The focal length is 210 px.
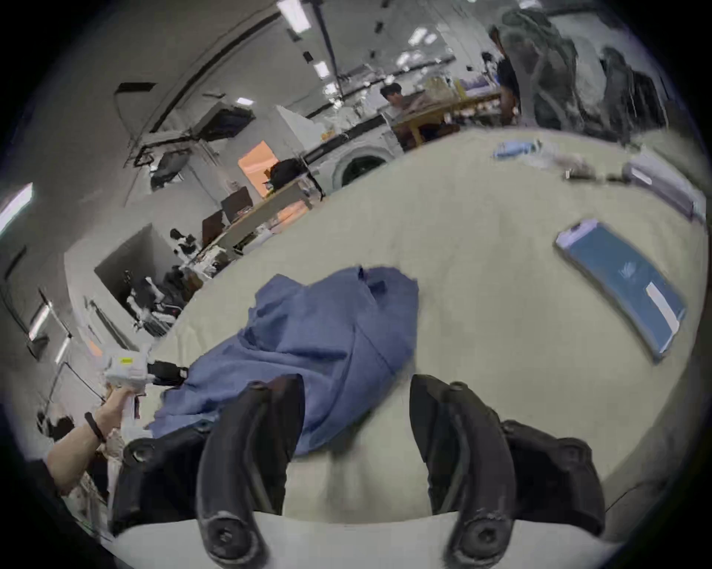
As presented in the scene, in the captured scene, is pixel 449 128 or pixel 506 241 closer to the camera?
pixel 506 241

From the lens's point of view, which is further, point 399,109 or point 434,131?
point 399,109

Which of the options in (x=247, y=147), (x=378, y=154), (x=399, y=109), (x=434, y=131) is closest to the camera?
(x=378, y=154)

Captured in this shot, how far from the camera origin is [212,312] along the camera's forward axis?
22.52 inches

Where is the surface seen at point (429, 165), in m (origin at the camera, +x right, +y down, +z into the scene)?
(0.215, -0.348, 0.530)

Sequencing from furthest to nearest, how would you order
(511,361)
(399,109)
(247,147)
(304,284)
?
(247,147) > (399,109) > (304,284) > (511,361)

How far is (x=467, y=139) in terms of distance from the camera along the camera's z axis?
60.4cm

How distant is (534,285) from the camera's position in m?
0.13

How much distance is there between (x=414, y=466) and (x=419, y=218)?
313 mm

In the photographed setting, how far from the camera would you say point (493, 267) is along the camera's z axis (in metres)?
0.17

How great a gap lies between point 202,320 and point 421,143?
1504 mm

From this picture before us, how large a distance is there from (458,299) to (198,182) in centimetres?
710.5

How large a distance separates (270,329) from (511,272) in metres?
0.25

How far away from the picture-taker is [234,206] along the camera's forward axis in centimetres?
142.4

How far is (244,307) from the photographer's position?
16.90 inches

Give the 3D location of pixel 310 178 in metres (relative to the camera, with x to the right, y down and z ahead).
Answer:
(-0.296, -0.703, 1.260)

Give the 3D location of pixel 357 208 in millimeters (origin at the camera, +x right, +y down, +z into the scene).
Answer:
(4, -204, 536)

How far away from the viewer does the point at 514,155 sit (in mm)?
317

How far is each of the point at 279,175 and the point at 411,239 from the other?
48.15 inches

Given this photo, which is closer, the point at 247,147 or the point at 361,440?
the point at 361,440

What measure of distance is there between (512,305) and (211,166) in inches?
276.89

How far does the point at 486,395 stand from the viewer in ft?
0.34

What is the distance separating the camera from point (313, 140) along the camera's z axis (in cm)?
618.0
